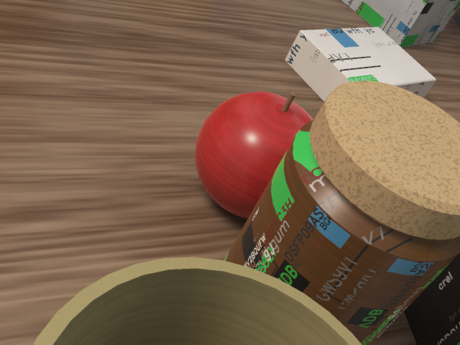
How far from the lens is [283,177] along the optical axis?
20.3 cm

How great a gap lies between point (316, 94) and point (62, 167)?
20.4 centimetres

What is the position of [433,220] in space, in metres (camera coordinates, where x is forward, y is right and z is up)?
(0.176, 0.057, -0.013)

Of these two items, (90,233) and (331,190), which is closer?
(331,190)

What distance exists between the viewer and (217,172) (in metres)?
0.29

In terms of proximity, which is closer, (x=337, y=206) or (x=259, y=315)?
(x=259, y=315)

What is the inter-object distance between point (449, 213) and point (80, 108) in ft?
0.72

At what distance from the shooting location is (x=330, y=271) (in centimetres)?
19.2

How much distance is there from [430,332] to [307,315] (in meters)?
0.18

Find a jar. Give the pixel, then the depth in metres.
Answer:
(361,206), 0.180 metres

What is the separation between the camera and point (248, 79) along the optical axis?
418mm

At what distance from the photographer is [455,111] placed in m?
0.50

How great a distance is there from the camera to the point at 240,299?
140 mm

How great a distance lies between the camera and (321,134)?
18.8cm

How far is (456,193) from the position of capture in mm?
180

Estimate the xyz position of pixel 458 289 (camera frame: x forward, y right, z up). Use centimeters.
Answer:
(28.0, 10.2, -5.2)

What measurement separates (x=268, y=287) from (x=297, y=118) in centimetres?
16.7

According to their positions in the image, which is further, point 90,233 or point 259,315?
point 90,233
